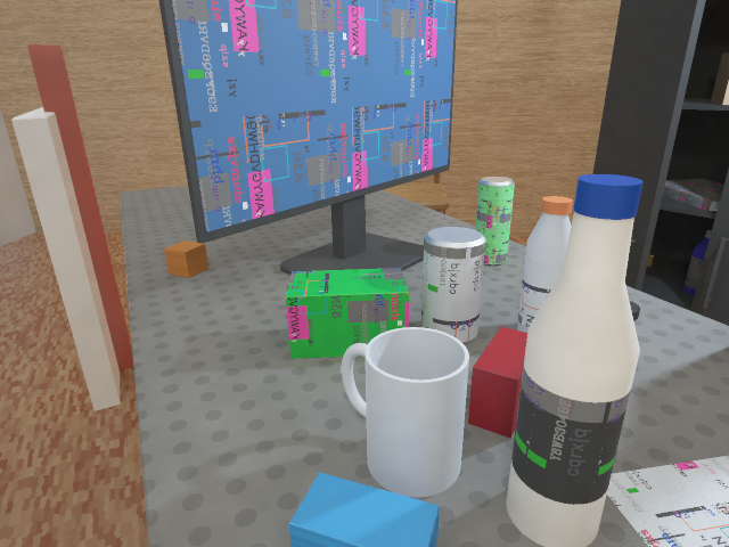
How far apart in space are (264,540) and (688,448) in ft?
1.10

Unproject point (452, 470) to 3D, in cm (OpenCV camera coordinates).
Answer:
(6.5, 14.4, 35.0)

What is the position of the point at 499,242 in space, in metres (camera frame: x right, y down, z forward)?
(0.210, -0.049, 0.743)

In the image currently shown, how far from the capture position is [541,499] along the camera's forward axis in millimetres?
297

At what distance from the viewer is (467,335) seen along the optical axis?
534 millimetres

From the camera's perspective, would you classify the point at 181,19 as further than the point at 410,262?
No

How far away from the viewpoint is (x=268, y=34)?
552mm

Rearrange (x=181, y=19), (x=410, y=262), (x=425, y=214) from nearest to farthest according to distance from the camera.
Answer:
(x=181, y=19), (x=410, y=262), (x=425, y=214)

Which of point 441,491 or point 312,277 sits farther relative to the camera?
point 312,277

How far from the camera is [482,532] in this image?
0.32 m

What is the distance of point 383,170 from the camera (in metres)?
0.78

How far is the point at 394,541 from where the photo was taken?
0.918 feet

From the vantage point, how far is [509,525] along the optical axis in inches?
12.70

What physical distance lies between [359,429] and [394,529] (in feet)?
0.43

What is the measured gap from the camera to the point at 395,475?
343 mm

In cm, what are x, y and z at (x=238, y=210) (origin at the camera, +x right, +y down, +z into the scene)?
(-15.2, -7.6, 57.5)

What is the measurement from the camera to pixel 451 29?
2.762 feet

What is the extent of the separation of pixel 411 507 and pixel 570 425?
0.11 metres

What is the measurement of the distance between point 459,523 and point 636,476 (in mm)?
145

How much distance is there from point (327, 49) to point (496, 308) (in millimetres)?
405

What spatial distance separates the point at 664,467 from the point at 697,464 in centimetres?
2.7

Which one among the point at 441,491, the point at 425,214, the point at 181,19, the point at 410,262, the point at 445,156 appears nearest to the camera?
the point at 441,491
